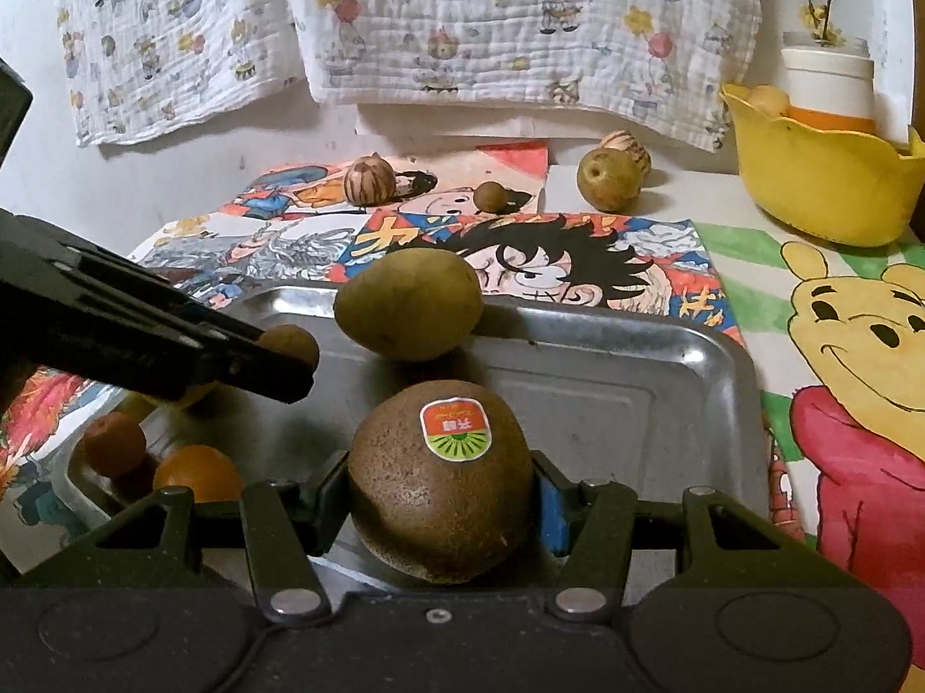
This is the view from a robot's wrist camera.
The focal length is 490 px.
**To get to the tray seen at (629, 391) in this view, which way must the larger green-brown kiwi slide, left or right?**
right

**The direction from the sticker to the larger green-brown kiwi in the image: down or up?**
up

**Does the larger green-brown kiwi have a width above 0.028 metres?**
yes

